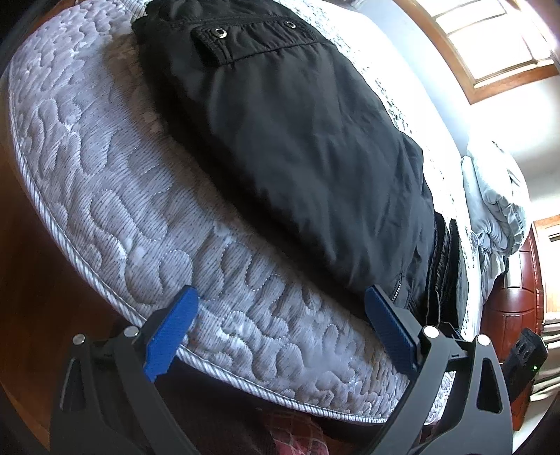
**Tell me the distance from the camera to the surface at (202, 197).**
Around 19.0 cm.

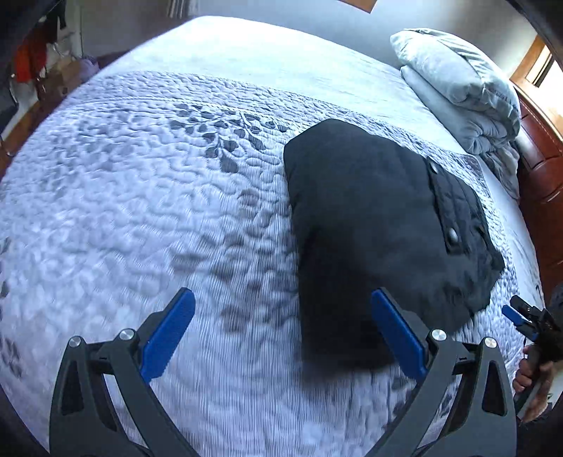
**Tell me the distance from the camera to the surface at (359, 68).**
Around 68.2 cm.

